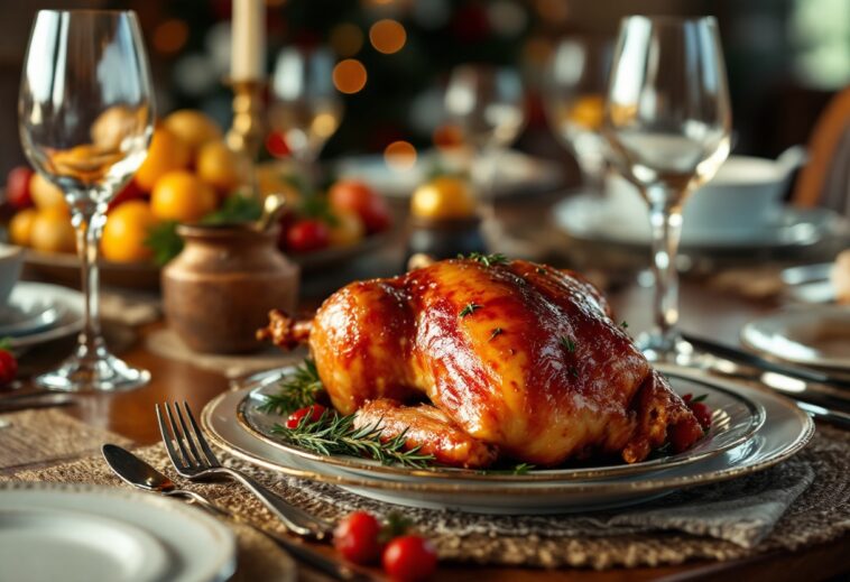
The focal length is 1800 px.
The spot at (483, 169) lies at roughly 73 in from the camera.
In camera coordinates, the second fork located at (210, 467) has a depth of 35 in.
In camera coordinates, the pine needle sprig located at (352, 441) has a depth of 34 in.
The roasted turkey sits 33 in from the camera.
